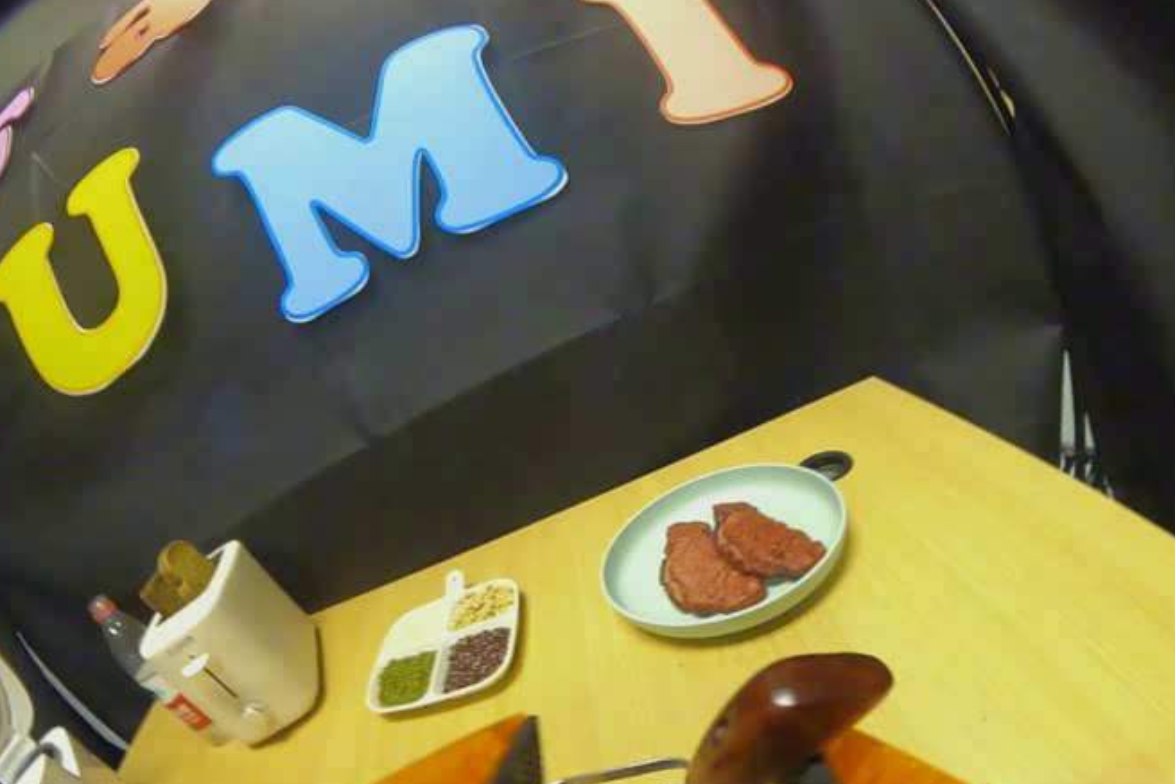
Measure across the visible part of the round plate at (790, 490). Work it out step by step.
True size ~ 20.4 cm
Edge pixels: (603, 592), (845, 512)
Size in pixels = sqrt((845 - 603)**2 + (592 - 512)**2) = 255 px
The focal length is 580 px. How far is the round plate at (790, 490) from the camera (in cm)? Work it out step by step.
Distance = focal length * true size / size in pixels = 580 * 20.4 / 255 = 46.4 cm
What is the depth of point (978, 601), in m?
0.309
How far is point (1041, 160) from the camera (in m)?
0.451
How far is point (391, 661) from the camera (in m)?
0.486
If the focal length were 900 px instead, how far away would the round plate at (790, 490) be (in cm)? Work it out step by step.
Distance = focal length * true size / size in pixels = 900 * 20.4 / 255 = 72.0 cm
